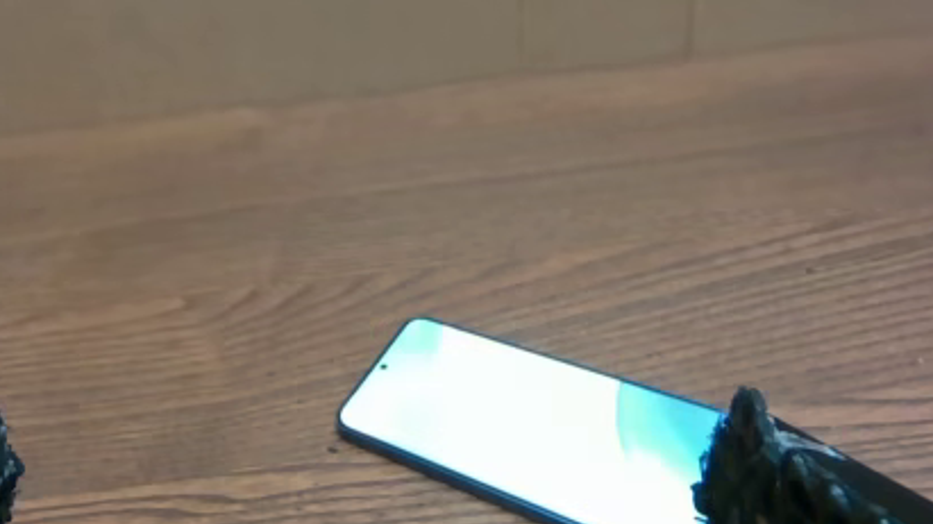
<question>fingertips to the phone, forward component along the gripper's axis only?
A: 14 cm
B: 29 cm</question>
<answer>A</answer>
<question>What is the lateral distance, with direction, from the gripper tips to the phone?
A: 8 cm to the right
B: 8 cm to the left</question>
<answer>A</answer>
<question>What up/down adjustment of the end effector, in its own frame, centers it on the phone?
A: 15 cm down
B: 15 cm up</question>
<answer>A</answer>
